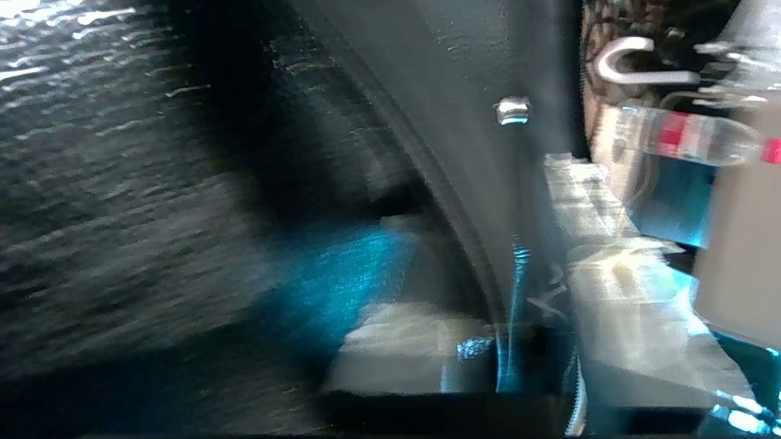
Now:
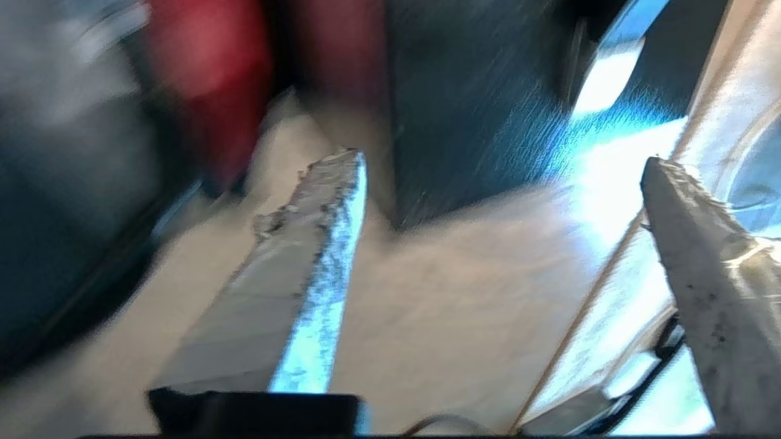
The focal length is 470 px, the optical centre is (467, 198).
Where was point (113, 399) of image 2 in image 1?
out of view
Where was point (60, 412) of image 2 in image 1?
out of view
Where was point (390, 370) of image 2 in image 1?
out of view
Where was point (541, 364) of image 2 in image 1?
out of view
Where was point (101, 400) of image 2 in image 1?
out of view
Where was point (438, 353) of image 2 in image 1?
out of view
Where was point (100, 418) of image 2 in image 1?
out of view
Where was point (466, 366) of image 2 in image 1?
out of view
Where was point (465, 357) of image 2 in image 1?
out of view
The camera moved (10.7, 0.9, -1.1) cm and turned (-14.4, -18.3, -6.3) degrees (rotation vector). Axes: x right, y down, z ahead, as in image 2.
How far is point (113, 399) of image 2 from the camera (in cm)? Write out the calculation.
Same point in image 1: out of view, so can't triangulate
Depth by eye ~ 31.1 cm
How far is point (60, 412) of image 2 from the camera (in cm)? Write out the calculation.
Same point in image 1: out of view, so can't triangulate
Depth by eye ~ 29.3 cm
